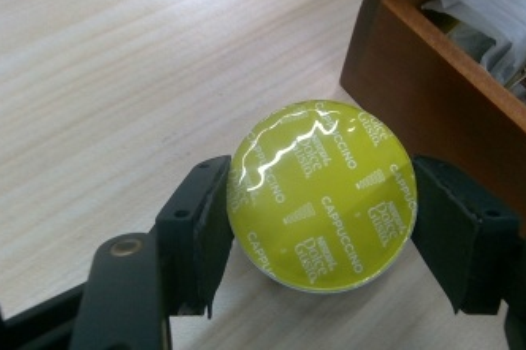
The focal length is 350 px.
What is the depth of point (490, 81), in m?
0.094
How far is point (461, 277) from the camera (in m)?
0.071
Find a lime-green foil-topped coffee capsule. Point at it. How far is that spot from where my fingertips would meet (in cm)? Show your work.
Where the fingertips would meet: pixel (317, 182), depth ≈ 11.4 cm
Lime-green foil-topped coffee capsule: pixel (322, 184), depth ≈ 8.3 cm
Ahead = object depth - fingertip depth = 8.3 - 11.4 = -3.1 cm
Right of the fingertips ≈ -0.1 cm
Down from the fingertips ≈ -0.2 cm
Straight-line distance = √(ahead² + right² + down²) = √((-3.1)² + (-0.1)² + (-0.2)²) = 3.1 cm
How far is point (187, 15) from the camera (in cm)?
16.6
